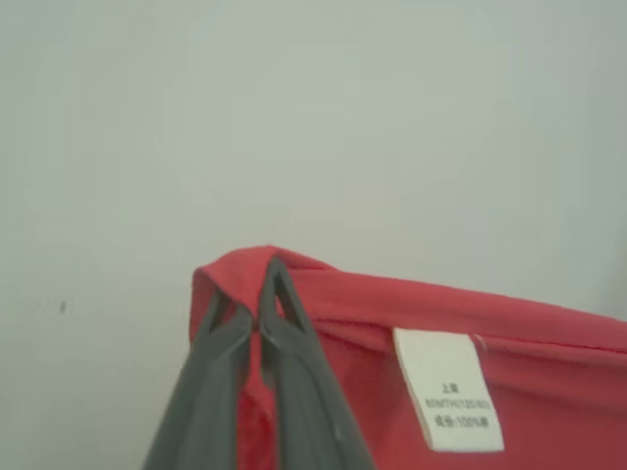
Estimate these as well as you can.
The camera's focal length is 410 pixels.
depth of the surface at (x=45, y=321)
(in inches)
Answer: around 10 inches
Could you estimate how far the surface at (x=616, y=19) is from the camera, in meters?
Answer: around 0.58 meters
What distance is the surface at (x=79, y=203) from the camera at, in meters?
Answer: around 0.26 meters
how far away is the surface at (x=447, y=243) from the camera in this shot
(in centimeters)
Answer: around 45 centimeters
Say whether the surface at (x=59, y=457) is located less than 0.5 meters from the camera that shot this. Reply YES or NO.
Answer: YES
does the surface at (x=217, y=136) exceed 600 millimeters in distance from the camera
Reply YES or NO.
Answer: NO
